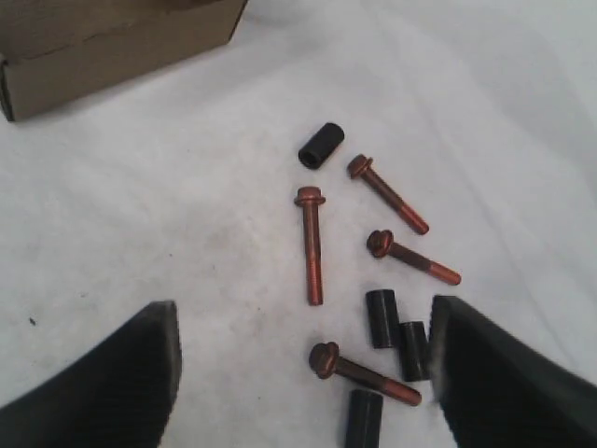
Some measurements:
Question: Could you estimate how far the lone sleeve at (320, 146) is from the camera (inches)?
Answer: 12.1

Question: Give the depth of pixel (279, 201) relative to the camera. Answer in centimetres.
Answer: 29.4

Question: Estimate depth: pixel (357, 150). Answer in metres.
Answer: 0.337

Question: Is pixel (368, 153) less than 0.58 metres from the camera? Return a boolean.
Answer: true

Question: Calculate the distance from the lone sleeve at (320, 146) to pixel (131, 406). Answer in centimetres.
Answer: 23.5

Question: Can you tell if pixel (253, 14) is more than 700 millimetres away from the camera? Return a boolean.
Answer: false

